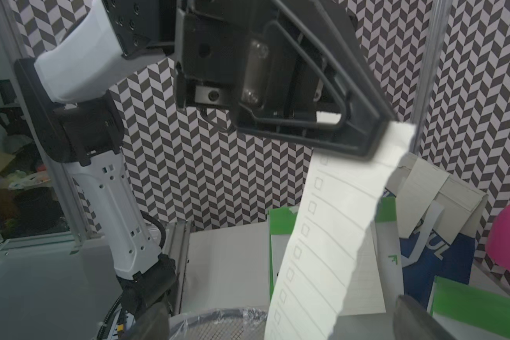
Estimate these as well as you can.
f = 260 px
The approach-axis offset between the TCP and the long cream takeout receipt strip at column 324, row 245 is 0.017m.
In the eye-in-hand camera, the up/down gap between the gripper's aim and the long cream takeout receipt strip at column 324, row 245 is 0.015m up.
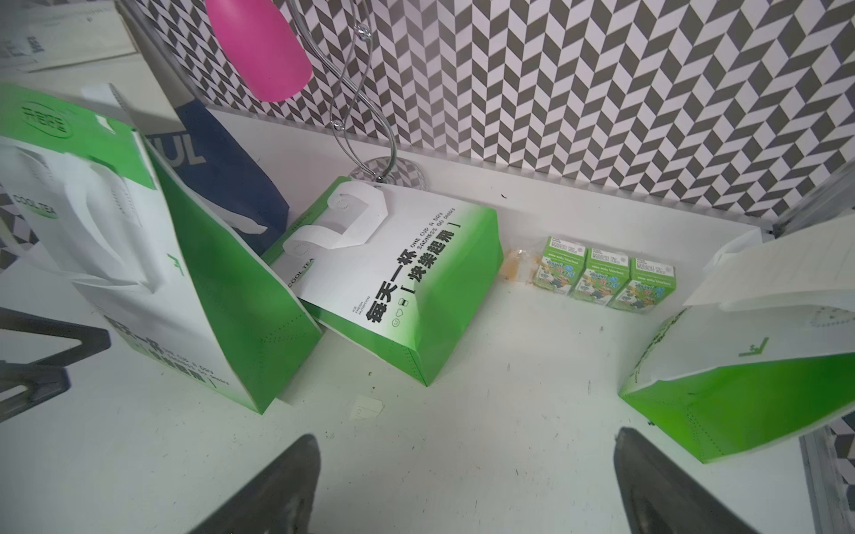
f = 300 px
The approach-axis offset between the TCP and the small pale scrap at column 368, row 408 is 0.185m.
